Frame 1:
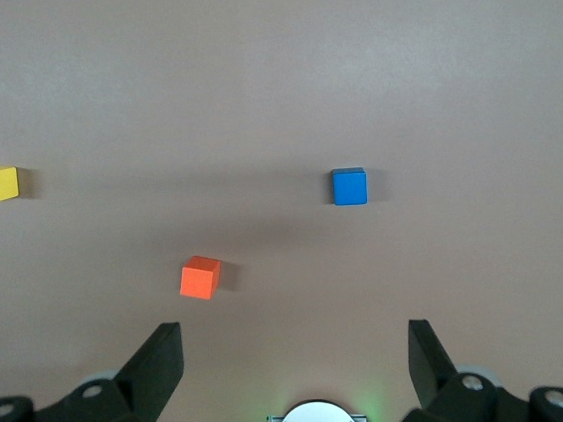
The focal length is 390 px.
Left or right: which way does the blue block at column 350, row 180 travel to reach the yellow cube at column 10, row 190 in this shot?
left
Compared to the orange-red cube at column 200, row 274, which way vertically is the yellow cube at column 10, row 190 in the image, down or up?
up
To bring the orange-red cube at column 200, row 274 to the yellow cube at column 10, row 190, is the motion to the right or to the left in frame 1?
left
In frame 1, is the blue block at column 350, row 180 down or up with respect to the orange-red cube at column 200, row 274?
up
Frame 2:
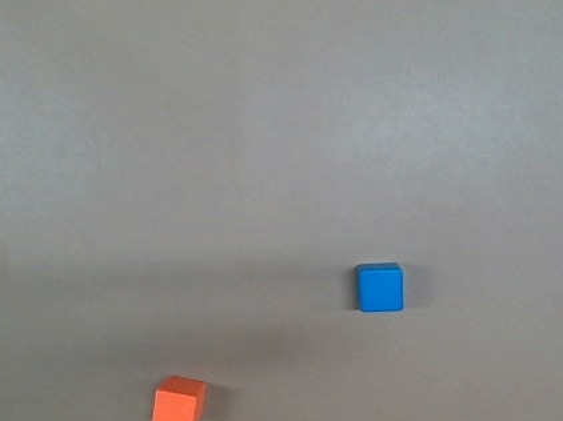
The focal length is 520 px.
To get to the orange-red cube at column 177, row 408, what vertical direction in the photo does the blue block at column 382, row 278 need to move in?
down
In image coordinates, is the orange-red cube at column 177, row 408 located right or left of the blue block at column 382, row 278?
left
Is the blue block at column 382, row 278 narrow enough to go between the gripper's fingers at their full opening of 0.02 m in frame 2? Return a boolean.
false
